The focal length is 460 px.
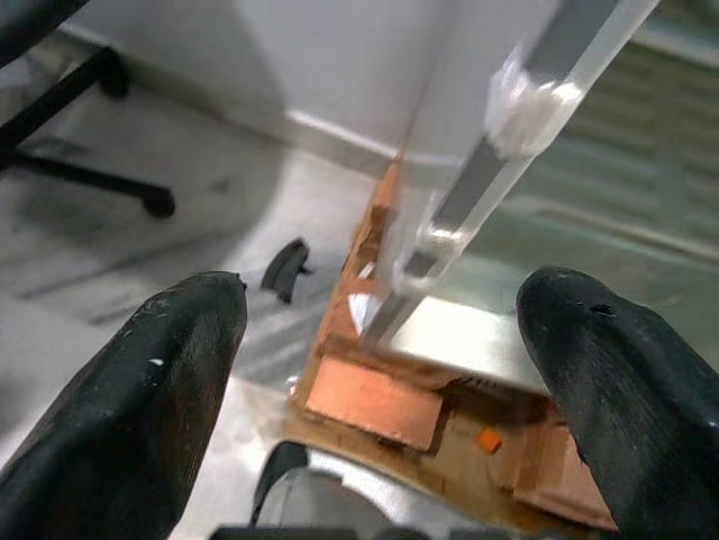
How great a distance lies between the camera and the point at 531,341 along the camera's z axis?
100 millimetres

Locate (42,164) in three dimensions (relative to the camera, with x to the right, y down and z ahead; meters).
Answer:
(-0.556, -0.186, 0.788)

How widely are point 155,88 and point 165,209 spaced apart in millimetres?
274

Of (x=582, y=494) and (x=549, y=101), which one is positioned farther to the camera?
(x=582, y=494)

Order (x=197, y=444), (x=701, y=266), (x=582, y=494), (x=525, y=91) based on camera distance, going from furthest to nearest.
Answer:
(x=582, y=494) > (x=701, y=266) > (x=525, y=91) > (x=197, y=444)

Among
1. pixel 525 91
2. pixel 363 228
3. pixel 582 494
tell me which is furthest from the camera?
pixel 363 228

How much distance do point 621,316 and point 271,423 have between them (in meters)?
0.717

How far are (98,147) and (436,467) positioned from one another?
83.7cm

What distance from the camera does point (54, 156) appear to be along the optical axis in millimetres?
855

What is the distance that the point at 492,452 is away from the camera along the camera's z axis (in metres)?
0.741

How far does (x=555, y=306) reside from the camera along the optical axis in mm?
88

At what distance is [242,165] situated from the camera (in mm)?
894

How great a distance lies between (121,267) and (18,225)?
0.209m

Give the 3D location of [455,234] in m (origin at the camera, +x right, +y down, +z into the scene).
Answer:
(0.058, -0.024, 0.289)

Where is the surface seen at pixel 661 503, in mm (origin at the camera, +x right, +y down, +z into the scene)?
(40, 31, 62)

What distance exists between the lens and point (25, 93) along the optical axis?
86.0 centimetres

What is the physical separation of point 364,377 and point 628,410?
0.658 meters

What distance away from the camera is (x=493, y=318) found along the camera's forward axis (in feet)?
1.917

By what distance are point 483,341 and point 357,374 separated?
0.220 metres

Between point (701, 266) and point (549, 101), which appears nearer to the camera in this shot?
point (549, 101)

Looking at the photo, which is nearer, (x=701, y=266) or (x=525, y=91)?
(x=525, y=91)

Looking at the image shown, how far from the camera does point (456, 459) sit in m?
0.737

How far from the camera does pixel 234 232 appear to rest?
851 millimetres
